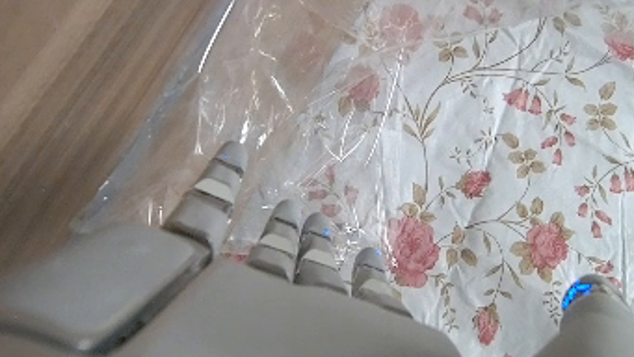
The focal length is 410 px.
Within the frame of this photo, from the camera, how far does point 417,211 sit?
531mm

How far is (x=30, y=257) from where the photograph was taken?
214 millimetres

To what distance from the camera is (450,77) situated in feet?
1.78

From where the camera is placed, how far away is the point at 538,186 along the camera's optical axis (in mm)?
520

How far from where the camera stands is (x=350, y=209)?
52.8 cm

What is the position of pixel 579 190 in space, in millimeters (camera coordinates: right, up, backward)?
(355, -15, -515)

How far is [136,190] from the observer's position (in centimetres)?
26.3

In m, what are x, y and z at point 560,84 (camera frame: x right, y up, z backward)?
(0.338, 0.120, -0.534)

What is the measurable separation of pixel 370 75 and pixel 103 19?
403 mm

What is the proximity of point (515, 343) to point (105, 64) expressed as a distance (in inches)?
19.94

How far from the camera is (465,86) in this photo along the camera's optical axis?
542mm

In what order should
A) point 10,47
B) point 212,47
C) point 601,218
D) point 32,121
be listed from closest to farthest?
point 10,47
point 32,121
point 212,47
point 601,218

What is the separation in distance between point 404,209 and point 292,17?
0.27 m

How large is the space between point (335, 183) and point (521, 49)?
1.006 ft

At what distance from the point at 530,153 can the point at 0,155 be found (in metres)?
0.54

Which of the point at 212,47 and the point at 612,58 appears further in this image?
the point at 612,58

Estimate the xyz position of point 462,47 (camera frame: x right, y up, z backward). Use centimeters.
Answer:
(19.9, 16.5, -54.5)

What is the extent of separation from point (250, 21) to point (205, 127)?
0.242 ft

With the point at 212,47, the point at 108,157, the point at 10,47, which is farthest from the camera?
the point at 212,47

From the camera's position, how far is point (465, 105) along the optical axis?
0.54 meters

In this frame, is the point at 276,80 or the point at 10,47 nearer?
the point at 10,47

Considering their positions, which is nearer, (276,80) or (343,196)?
(276,80)

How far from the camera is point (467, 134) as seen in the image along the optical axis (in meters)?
0.54
